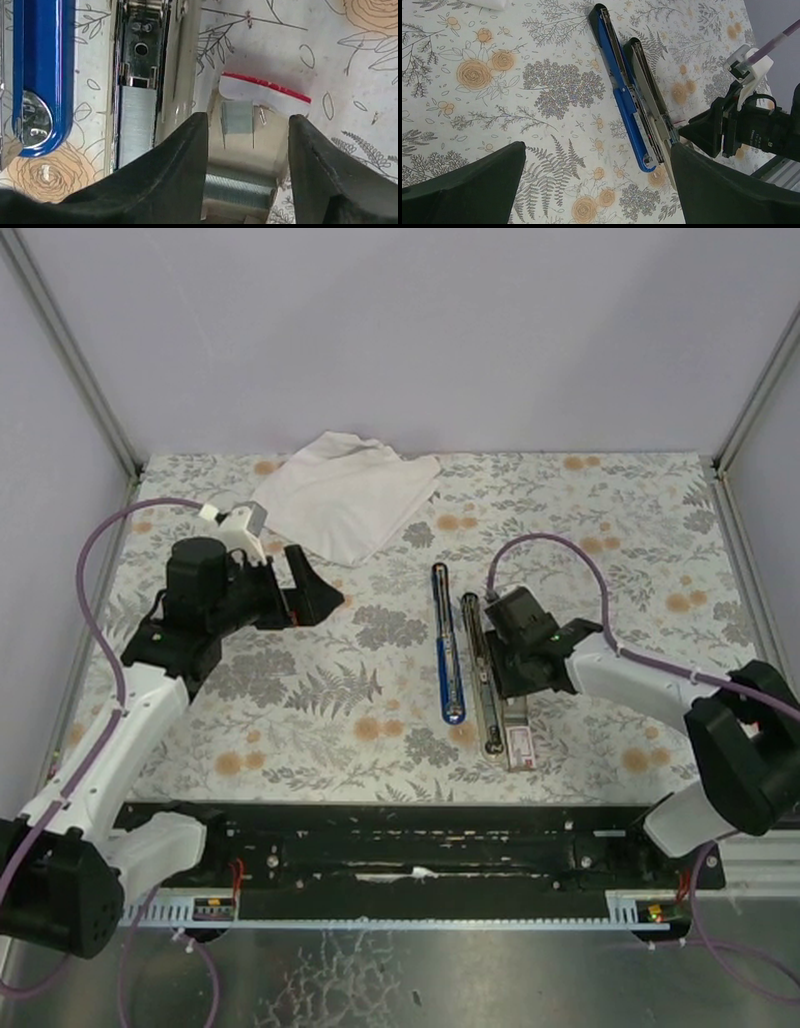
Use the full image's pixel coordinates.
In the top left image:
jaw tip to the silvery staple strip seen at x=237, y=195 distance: 4.9 cm.
